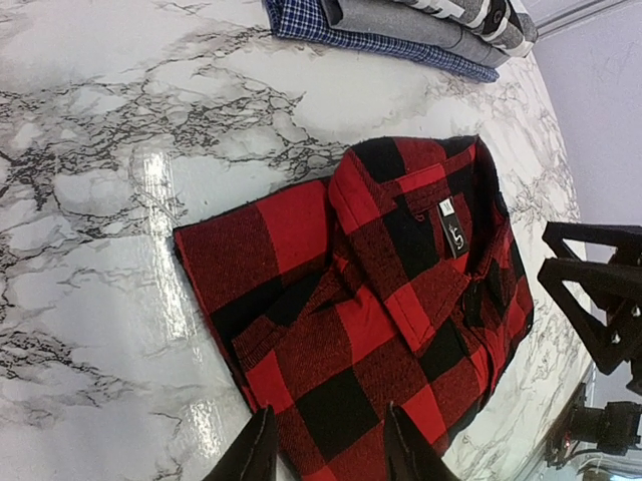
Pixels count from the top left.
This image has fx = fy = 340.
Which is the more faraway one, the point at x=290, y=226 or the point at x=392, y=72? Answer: The farther one is the point at x=392, y=72.
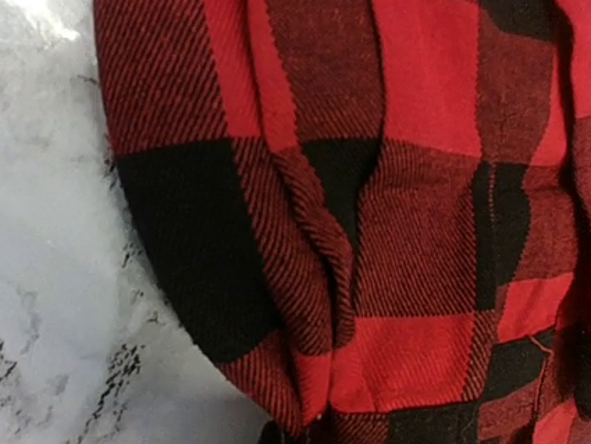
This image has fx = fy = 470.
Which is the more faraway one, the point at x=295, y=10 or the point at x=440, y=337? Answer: The farther one is the point at x=440, y=337.
